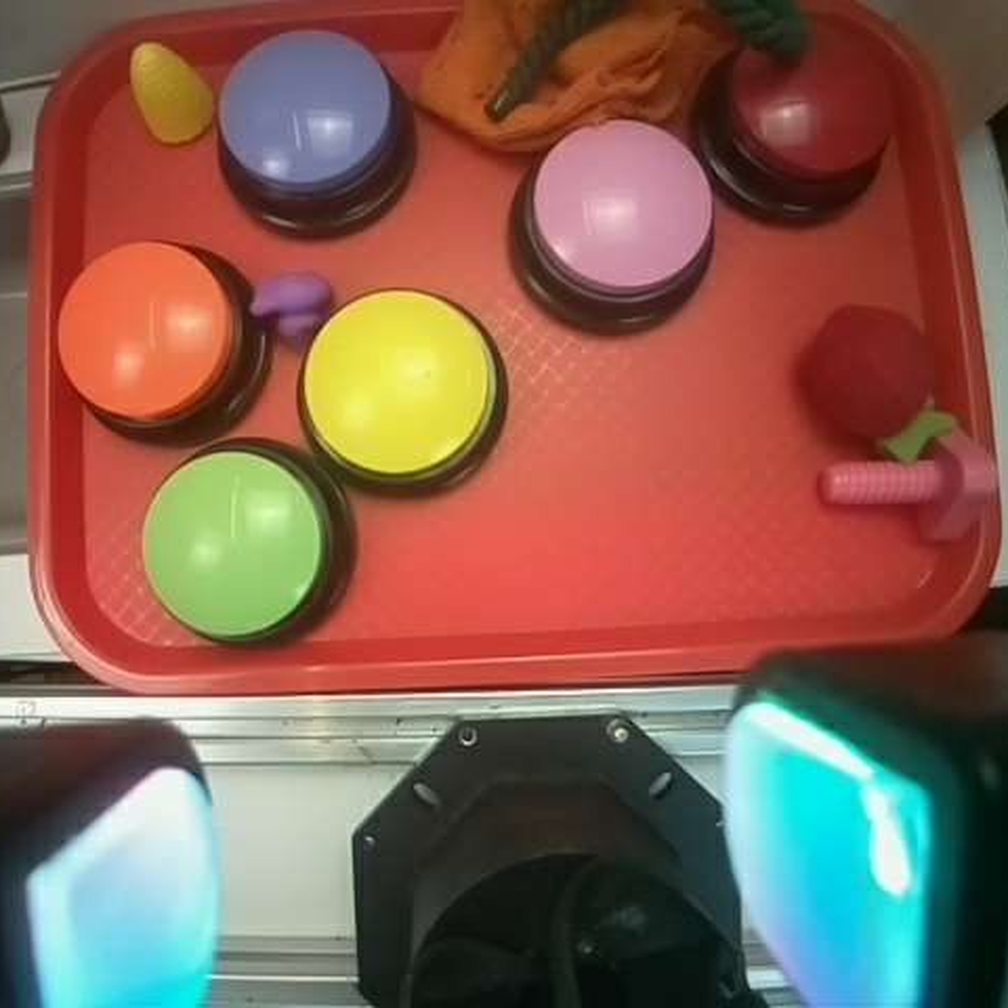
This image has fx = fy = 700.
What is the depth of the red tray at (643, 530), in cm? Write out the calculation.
Physical size ≈ 42.2 cm
Edge pixels: (32, 352), (979, 331)
Size in pixels = √((979 - 32)² + (352 - 331)²) = 947 px
Distance from the camera = focal length × physical size / size in pixels = 700 × 42.2 / 947 = 31.2 cm
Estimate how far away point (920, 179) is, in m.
0.302
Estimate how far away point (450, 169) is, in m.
0.318
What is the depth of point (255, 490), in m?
0.281
